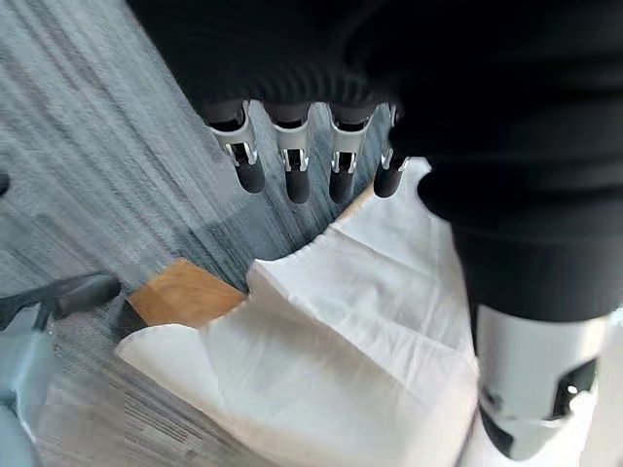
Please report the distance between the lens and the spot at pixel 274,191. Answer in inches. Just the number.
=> 32.6
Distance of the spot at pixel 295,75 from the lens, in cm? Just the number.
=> 6.8
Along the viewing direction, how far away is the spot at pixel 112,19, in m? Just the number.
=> 0.501
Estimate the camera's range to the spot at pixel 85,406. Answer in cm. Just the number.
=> 63.9
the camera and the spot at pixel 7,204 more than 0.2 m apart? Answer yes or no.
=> Yes.
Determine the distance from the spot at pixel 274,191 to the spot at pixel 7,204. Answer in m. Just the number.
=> 0.519
